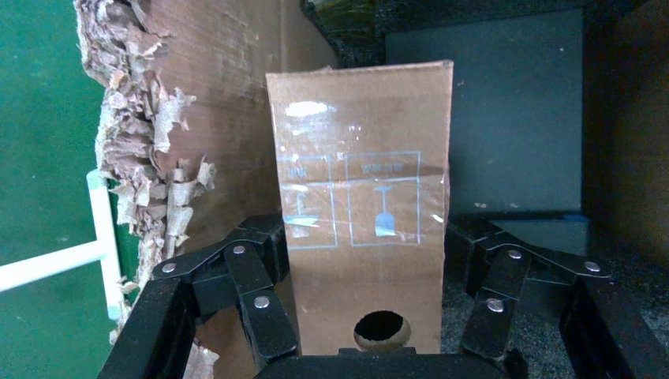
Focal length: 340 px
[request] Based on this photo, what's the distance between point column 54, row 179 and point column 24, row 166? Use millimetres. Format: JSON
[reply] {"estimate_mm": 35}
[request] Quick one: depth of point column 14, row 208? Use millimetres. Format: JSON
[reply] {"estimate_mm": 376}
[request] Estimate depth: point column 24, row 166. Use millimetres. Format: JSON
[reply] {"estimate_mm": 362}
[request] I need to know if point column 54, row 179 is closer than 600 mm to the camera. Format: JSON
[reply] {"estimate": true}
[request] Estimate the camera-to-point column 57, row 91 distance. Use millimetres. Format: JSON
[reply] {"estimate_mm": 335}
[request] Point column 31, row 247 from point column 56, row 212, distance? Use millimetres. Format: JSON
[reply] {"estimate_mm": 58}
